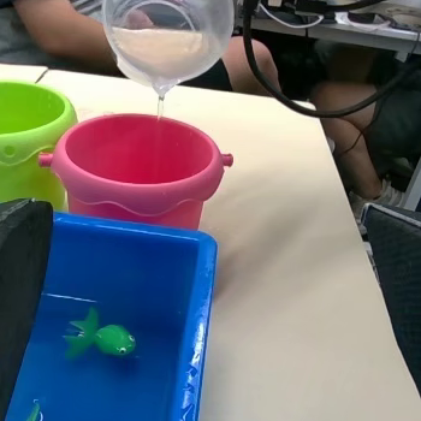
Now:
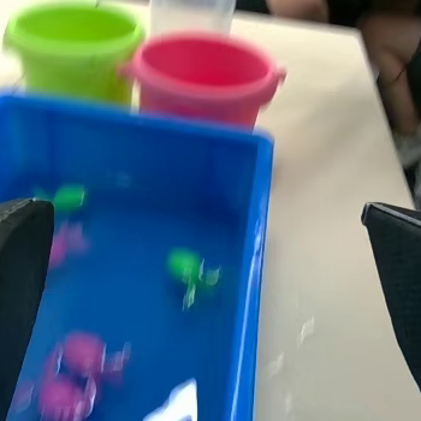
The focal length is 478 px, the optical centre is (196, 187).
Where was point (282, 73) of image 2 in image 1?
[228, 160]
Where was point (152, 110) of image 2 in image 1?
[74, 207]
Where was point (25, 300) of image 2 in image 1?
on the gripper
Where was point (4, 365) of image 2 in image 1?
on the gripper
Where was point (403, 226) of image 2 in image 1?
on the gripper
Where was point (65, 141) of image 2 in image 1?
out of view
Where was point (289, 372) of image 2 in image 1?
out of view
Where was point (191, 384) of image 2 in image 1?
out of view
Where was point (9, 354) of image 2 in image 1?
on the gripper
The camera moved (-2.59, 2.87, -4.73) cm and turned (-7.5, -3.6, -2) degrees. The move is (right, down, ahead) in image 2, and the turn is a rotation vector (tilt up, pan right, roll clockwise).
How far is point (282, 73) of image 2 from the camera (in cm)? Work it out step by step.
Same point in image 1: (228, 160)
Lens distortion: small
Corrected for the turn = (228, 160) rotated by (7.5, 3.6, 2) degrees = (261, 98)
Disparity in y = 98 − 73 = 25 px
Pixels from centre = 98 − 187 = -89 px
Depth = (focal length × move down − pixels from centre × move ahead) ÷ disparity = (478 × 2.87 − (-89) × (-4.73)) ÷ 25 = (1371.86 − 420.97) ÷ 25 = 950.89 ÷ 25 = 38.0 cm
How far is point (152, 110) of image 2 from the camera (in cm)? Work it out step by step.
Same point in image 1: (74, 207)
Lens distortion: small
Corrected for the turn = (74, 207) rotated by (7.5, 3.6, 2) degrees = (106, 141)
Disparity in x = 106 − 152 = -46 px
Pixels from centre = 106 − 196 = -90 px
Depth = (focal length × move right − pixels from centre × move ahead) ÷ disparity = (478 × (-2.59) − (-90) × (-4.73)) ÷ (-46) = (-1238.02 − 425.7) ÷ (-46) = -1663.72 ÷ (-46) = 36.2 cm
